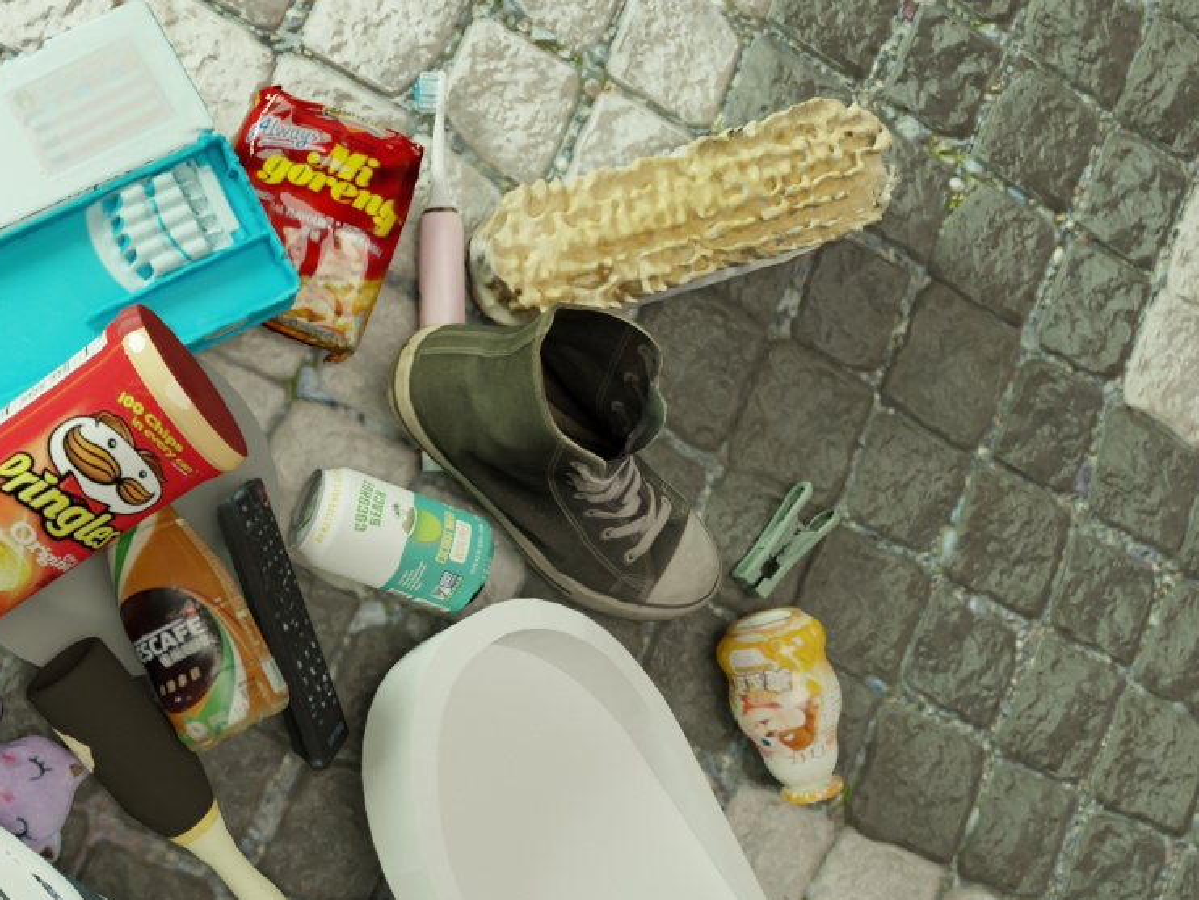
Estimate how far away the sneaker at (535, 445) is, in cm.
78.1
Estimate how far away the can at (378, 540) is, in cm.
78.8
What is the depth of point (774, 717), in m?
0.825
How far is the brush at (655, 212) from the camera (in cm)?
84.5
